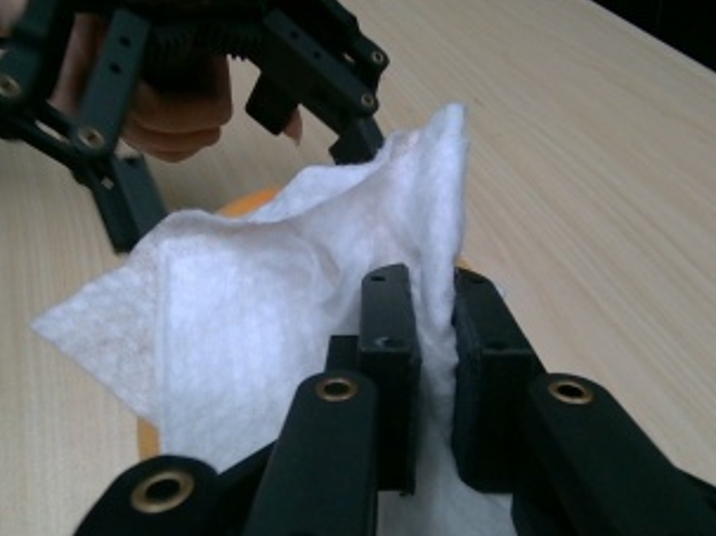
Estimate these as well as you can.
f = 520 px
### How far does the white wet wipe seen at (258, 305) lie from the point of view of this shot, in millimetres? Tell me briefly.
Approximately 122 millimeters.

### Estimate depth: the surface at (641, 402). Use millimetres. Tell me briefly.
Estimated at 231 millimeters.

### Estimate the distance that separates the surface at (48, 367) and the white wet wipe seen at (258, 305). Use millimetres. Tell me briefly.
Looks like 153 millimeters.

### In this picture, how far from the camera is the surface at (48, 367), in millimetres? Tell me briefly.
223 millimeters or so.

### The surface at (213, 86) is how far from the camera, in millimetres? Tell me briefly.
The camera is 201 millimeters from the surface at (213, 86).

### how far is it the surface at (565, 334) to the surface at (171, 265)
Use millimetres. Tell me briefly.
Approximately 199 millimeters.

### I need to know which of the surface at (565, 334) and the surface at (291, 291) is farther from the camera. Tell me briefly.
The surface at (565, 334), I'd say.

### Calculate the distance from the surface at (641, 402) to the surface at (272, 367). Use millimetres. Tell me briefly.
That's roughly 195 millimeters.

